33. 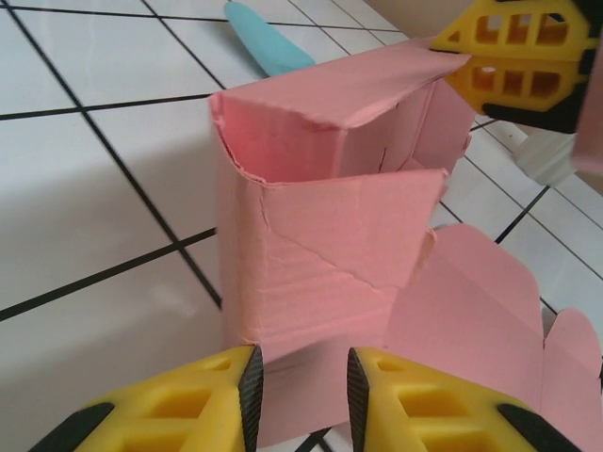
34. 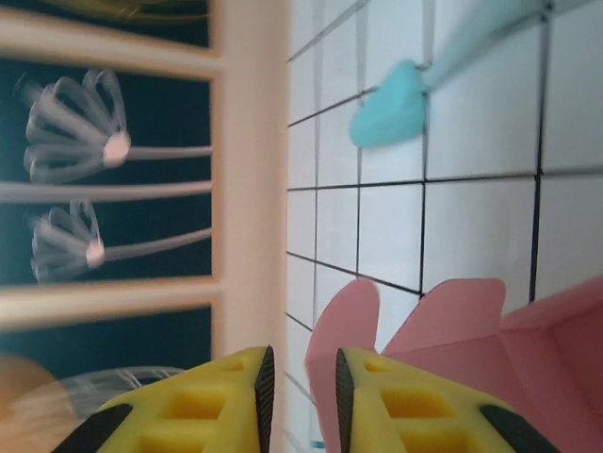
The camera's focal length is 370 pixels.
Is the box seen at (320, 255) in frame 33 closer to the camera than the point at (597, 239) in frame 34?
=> yes
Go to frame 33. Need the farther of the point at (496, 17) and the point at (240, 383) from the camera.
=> the point at (496, 17)
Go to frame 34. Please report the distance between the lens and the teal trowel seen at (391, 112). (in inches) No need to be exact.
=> 14 inches
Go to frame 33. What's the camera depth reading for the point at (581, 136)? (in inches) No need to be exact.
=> 3 inches
